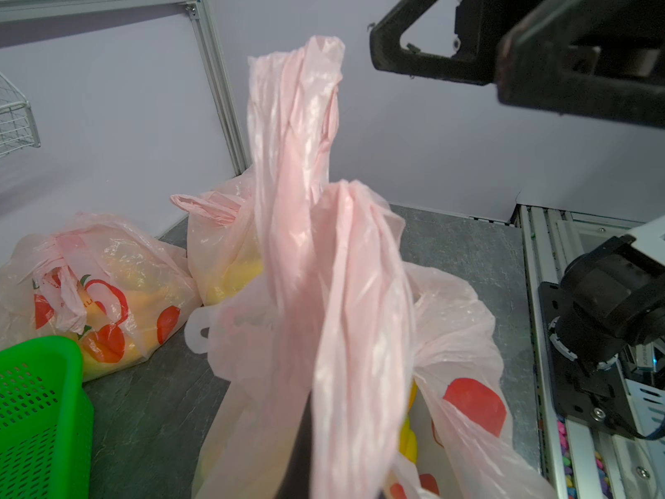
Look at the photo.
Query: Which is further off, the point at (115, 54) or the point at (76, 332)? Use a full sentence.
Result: Between the point at (76, 332) and the point at (115, 54), the one that lies farther from the camera is the point at (115, 54).
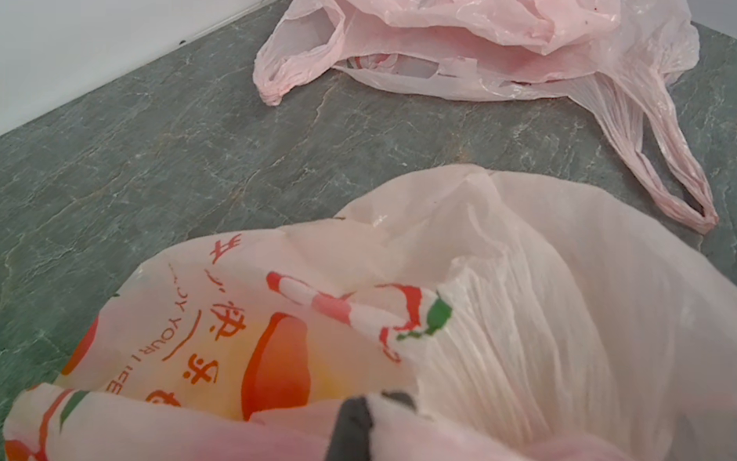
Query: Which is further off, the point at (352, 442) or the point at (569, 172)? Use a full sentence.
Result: Between the point at (569, 172) and the point at (352, 442), the one that lies farther from the camera is the point at (569, 172).
